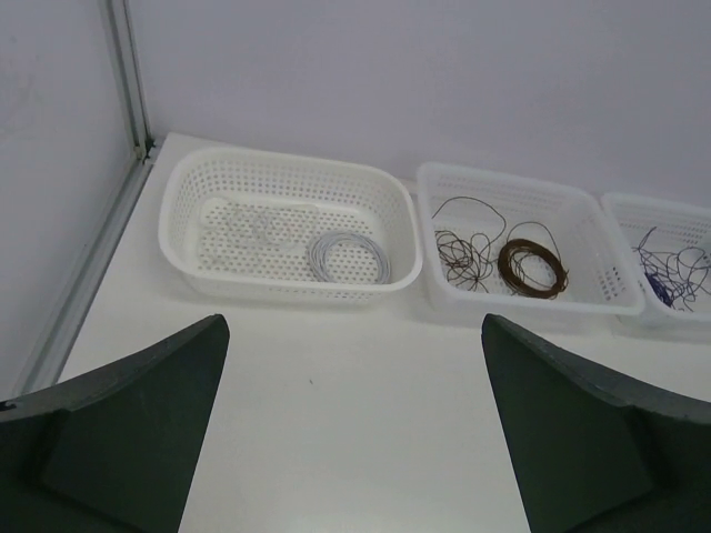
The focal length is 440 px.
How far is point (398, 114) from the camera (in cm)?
71.2
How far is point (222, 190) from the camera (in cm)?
70.4
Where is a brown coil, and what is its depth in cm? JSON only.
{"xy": [514, 249], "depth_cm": 78.2}
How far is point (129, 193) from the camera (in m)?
0.709
